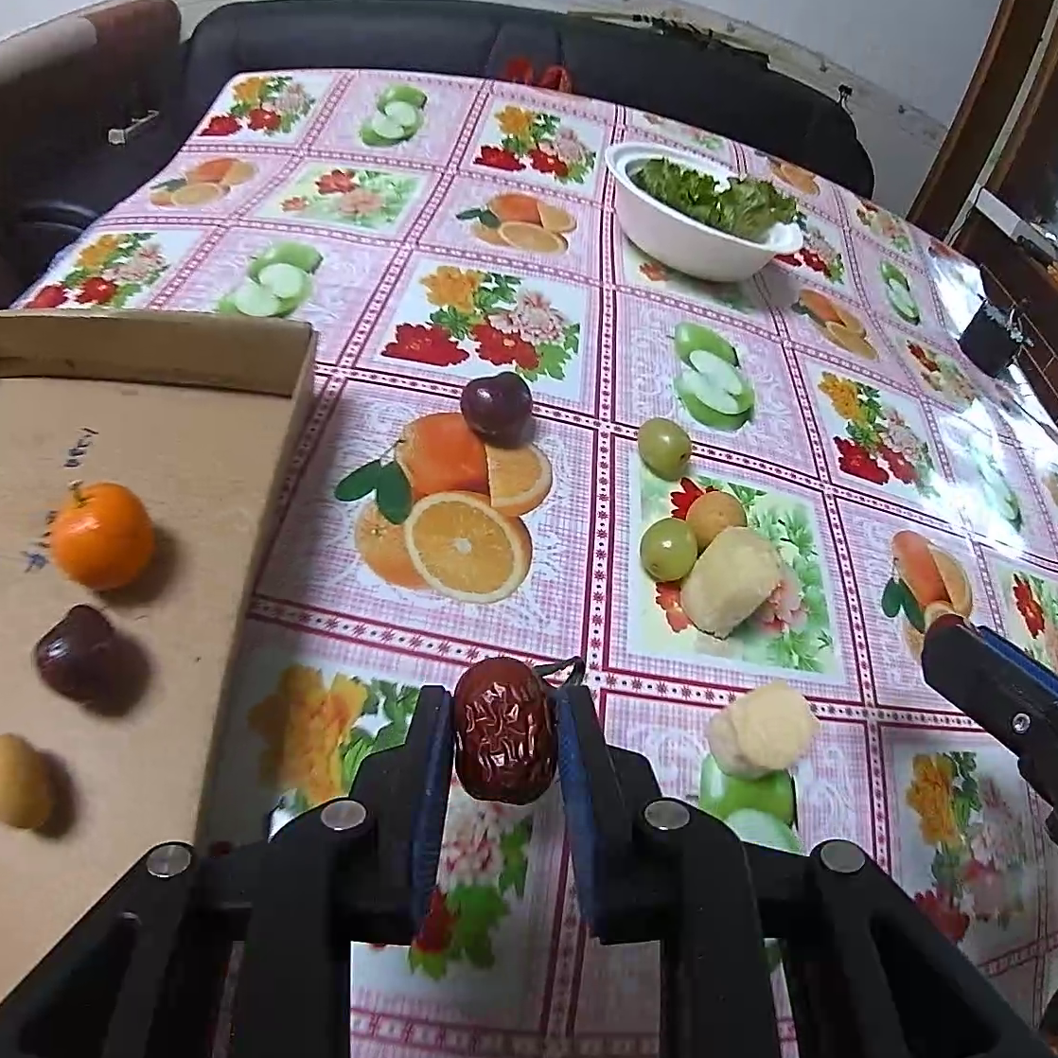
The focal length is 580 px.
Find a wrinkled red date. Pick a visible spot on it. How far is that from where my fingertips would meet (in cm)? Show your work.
Where the fingertips would meet: at (502, 705), depth: about 13.1 cm
Wrinkled red date: at (502, 742), depth: about 11.3 cm
Forward = object depth - fingertip depth = 11.3 - 13.1 = -1.8 cm
Right of the fingertips: about 0.0 cm
Down from the fingertips: about 0.3 cm
Total distance = sqrt(forward^2 + right^2 + down^2) = sqrt((-1.8)^2 + 0.0^2 + 0.3^2) = 1.8 cm
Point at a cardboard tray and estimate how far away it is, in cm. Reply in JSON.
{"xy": [269, 501], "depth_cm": 16.4}
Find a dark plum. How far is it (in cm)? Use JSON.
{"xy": [76, 652], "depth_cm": 13.3}
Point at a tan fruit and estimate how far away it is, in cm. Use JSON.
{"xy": [716, 517], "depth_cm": 21.4}
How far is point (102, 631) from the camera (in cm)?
14.1
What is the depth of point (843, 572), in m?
0.24
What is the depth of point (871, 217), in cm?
45.6
